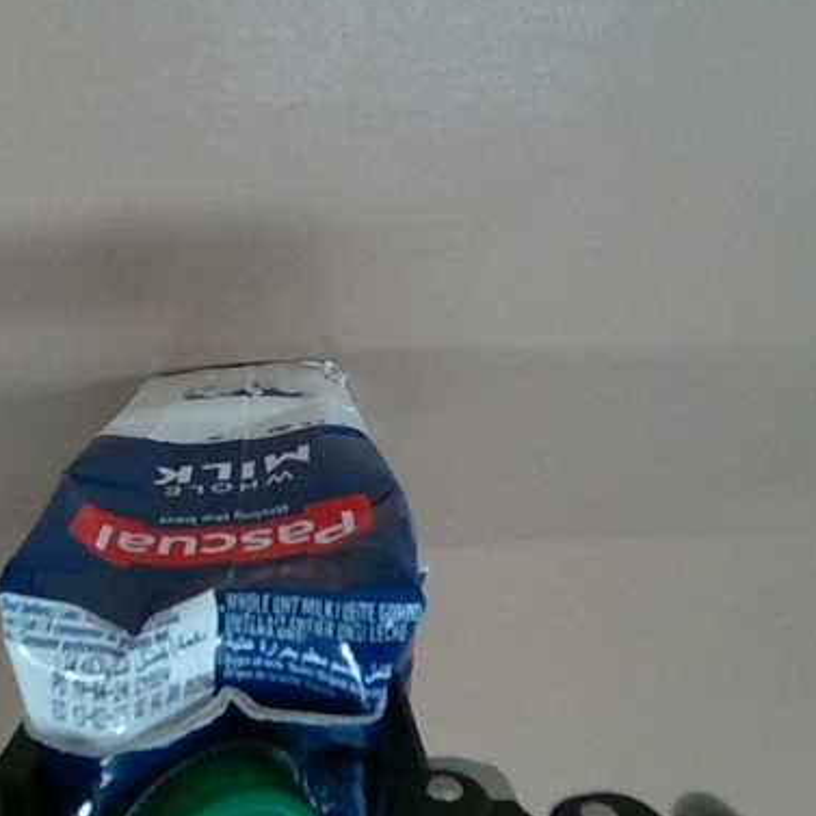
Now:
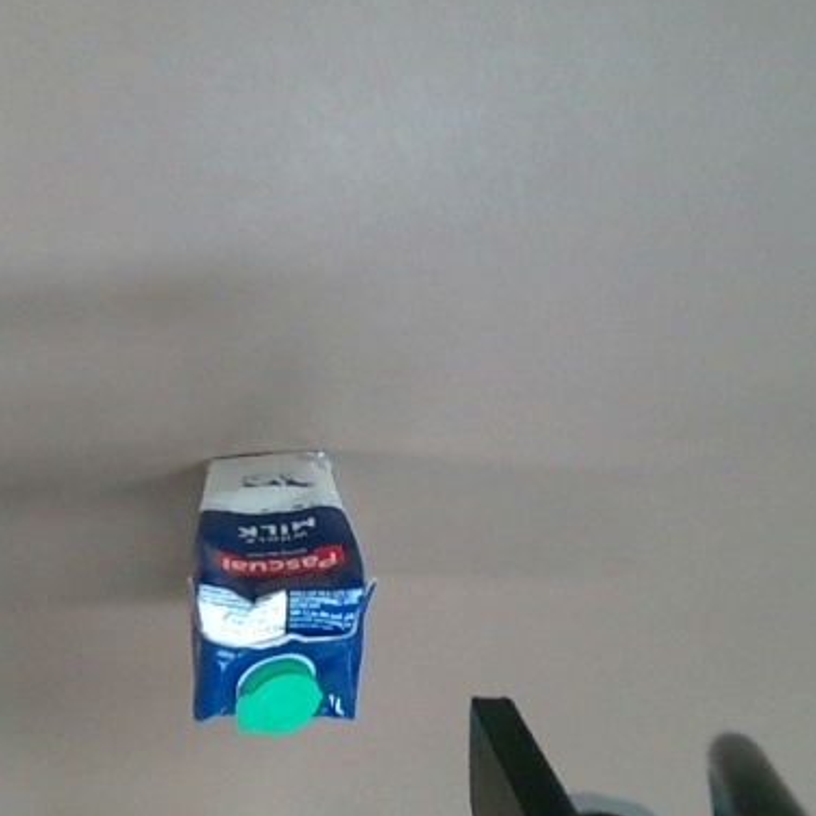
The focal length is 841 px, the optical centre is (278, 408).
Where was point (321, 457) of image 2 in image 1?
[329, 368]
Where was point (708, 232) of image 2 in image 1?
out of view
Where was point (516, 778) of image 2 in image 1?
on the gripper
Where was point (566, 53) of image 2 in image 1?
out of view
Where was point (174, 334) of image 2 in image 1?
[66, 170]
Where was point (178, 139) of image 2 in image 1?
out of view
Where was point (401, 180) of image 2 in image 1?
out of view
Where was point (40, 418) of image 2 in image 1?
out of view
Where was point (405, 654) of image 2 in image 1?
[459, 679]
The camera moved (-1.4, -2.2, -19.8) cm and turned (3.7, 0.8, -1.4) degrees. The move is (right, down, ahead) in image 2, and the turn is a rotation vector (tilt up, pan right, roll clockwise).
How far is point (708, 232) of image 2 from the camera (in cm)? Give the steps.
In image 1: out of view, so can't triangulate
Depth: about 48.1 cm
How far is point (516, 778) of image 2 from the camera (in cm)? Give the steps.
In image 1: it moves with the camera, so can't triangulate
Depth: about 12.1 cm
